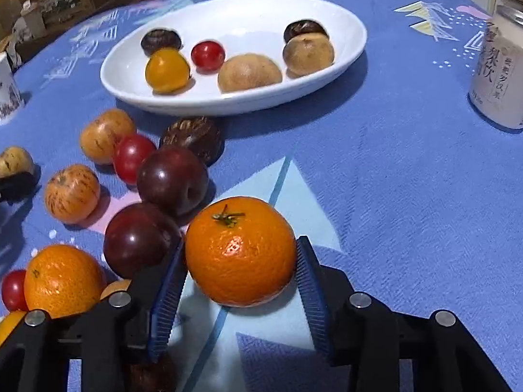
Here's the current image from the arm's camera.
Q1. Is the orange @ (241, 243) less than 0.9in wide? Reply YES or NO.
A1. NO

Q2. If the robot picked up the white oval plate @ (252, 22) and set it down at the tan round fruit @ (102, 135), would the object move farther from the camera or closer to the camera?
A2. closer

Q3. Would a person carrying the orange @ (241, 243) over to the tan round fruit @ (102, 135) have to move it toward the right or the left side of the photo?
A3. left

